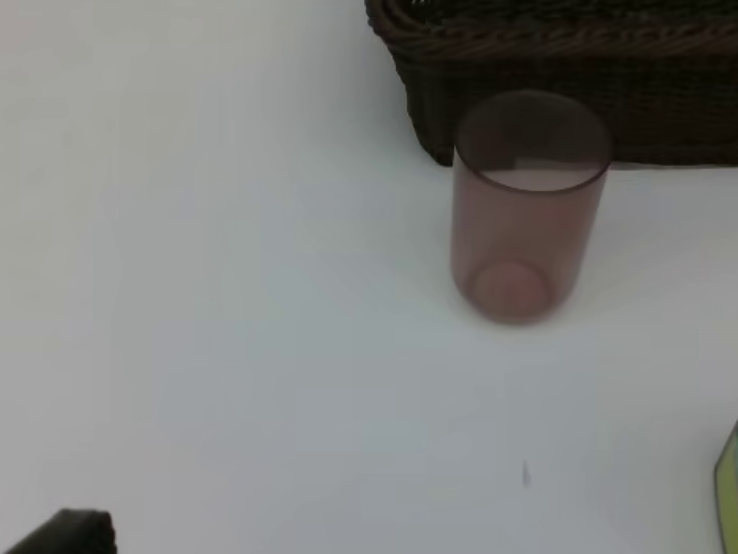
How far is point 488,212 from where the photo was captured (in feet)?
1.34

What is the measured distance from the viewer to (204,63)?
0.61 meters

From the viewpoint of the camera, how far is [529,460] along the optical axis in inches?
16.48

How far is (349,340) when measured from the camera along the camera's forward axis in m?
0.46

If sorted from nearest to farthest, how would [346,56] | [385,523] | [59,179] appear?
1. [385,523]
2. [59,179]
3. [346,56]

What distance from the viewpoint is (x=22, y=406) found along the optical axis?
44.0cm

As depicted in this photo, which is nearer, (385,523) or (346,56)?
(385,523)

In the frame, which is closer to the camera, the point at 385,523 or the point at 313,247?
the point at 385,523

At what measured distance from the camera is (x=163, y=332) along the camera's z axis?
467mm

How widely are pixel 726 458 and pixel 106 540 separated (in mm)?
329

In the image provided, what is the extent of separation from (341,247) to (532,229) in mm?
128

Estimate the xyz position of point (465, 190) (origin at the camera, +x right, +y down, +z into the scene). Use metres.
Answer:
(0.042, -0.038, 0.413)

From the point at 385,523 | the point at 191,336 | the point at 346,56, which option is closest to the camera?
the point at 385,523

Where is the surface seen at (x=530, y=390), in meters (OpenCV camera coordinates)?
(0.075, 0.053, 0.443)

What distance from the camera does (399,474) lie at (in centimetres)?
41.5

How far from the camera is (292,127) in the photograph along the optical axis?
567 mm

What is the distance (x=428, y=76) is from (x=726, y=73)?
0.15m

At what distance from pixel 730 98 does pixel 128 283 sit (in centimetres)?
32.2

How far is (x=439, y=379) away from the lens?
0.45 meters

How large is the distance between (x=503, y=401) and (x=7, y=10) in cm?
42.6

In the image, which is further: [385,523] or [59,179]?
[59,179]

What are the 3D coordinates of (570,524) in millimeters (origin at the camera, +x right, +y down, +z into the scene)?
(85, 104, 398)

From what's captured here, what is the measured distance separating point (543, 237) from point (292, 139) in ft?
0.66
